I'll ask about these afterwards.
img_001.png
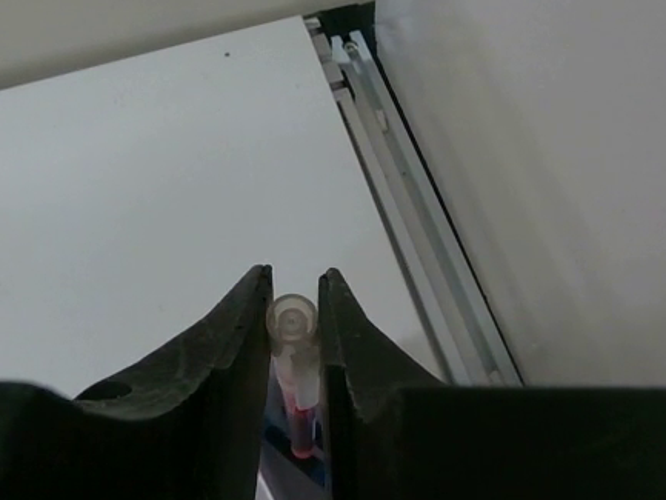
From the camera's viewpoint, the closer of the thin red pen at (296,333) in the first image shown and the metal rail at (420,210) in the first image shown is the thin red pen.
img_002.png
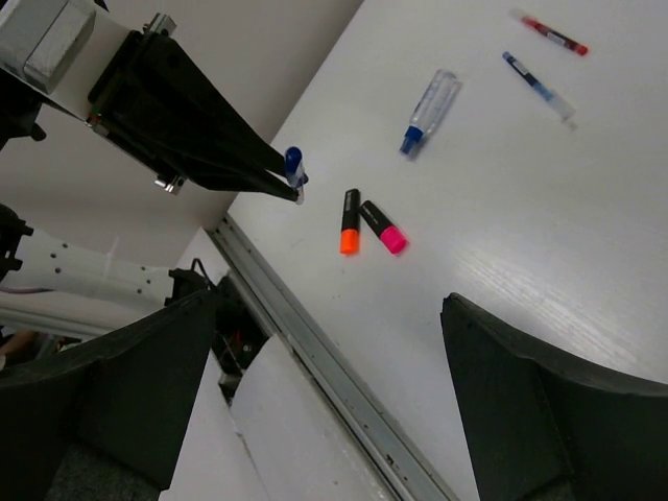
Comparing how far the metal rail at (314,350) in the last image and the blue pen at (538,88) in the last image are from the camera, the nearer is the blue pen.
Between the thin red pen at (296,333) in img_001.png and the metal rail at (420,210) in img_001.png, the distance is 35.2 cm.
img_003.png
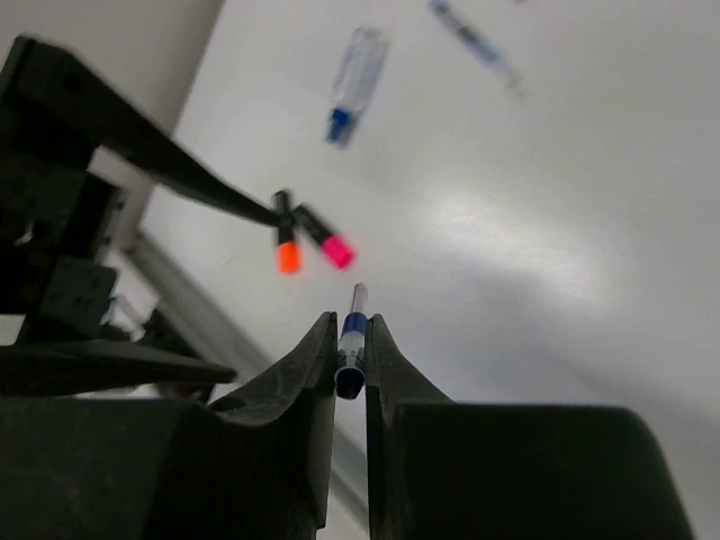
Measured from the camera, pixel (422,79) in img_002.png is 63.1 cm away.
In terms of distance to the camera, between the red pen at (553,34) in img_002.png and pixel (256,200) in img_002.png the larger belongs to pixel (256,200) in img_002.png.
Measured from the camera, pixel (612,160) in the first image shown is 23.5 cm away.
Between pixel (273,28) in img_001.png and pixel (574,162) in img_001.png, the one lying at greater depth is pixel (273,28) in img_001.png.
